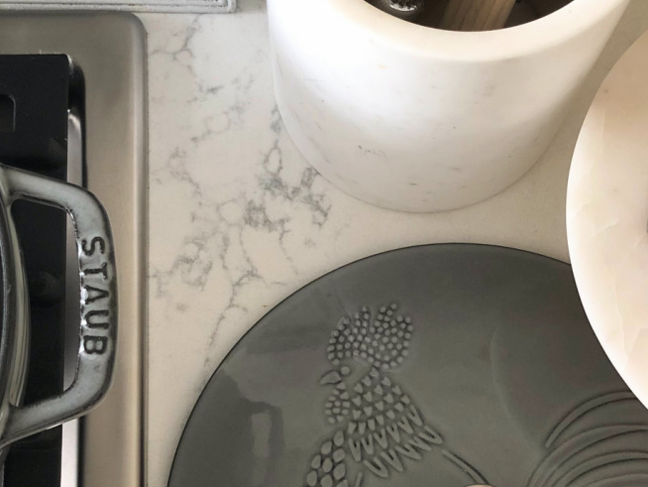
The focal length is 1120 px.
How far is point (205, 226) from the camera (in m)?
0.562
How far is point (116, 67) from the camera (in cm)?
56.3
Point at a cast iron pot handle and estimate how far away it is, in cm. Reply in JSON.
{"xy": [88, 309], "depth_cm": 44.1}
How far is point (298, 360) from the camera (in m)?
0.532
